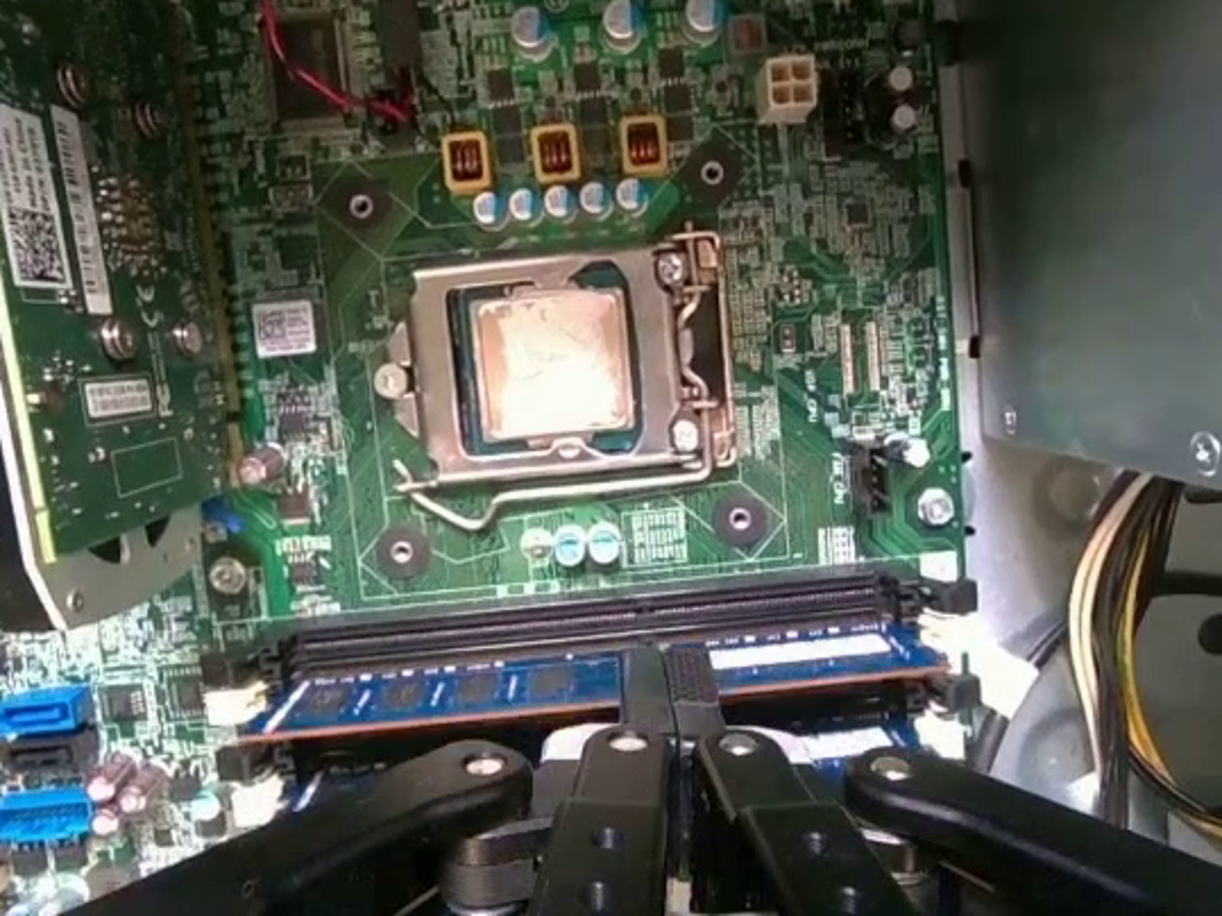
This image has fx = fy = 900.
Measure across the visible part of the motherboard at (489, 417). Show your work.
Actual size ≈ 17.7 cm
Edges: (11, 420), (955, 416)
Size in pixels = √((955 − 11)² + (420 − 416)²) = 944 px
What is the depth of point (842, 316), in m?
0.195
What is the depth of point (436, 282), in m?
0.189
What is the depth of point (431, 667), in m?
0.192
